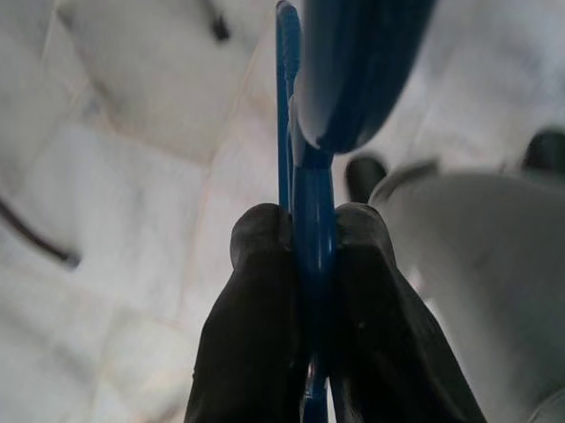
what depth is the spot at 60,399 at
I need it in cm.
77.1
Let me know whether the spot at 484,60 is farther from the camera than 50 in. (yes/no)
No
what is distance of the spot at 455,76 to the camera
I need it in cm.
56.5
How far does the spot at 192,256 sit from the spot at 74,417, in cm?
44.4
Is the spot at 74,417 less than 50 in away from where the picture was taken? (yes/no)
Yes
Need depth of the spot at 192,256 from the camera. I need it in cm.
66.2
